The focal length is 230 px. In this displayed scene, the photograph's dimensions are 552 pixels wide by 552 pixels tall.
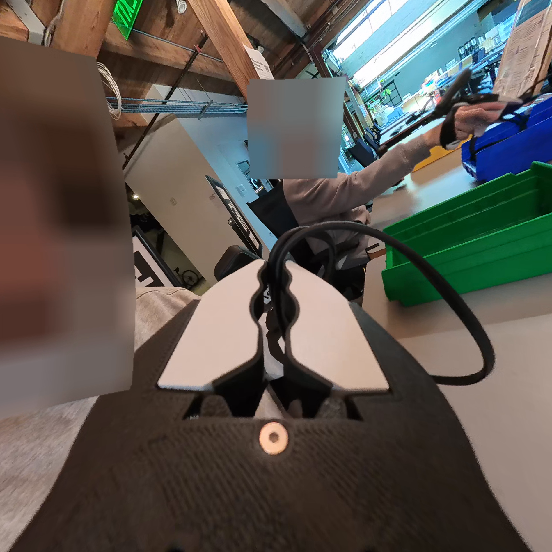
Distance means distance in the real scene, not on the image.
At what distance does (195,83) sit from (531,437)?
559.8 cm

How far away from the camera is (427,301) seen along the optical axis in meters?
0.45

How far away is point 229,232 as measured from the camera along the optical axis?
4558 mm

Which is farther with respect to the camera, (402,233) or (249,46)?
(249,46)

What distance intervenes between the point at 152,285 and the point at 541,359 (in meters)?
0.92

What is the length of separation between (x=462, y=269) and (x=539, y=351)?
14.6cm

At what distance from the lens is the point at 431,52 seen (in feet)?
15.65

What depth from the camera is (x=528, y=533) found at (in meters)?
0.19

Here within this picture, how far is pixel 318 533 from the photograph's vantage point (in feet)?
0.13

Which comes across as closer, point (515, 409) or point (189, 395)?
point (189, 395)

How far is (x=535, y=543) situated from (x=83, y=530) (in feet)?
1.05

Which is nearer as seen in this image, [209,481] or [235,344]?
[209,481]

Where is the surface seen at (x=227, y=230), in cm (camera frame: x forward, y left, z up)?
(454.4, 94.8, 87.6)

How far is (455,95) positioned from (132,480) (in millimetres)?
896

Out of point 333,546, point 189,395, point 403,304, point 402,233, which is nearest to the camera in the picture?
point 333,546

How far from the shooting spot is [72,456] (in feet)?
0.16

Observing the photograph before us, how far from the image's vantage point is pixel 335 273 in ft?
3.77

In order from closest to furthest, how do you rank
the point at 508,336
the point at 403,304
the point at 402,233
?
the point at 508,336 → the point at 403,304 → the point at 402,233

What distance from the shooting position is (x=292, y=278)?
111 mm

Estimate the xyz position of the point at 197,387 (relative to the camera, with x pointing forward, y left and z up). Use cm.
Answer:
(6.4, 2.2, -3.1)

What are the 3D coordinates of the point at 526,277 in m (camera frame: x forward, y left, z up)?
(0.366, -0.389, -0.002)

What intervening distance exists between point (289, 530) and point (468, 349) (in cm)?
40.3

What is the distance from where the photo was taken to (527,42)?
774 millimetres
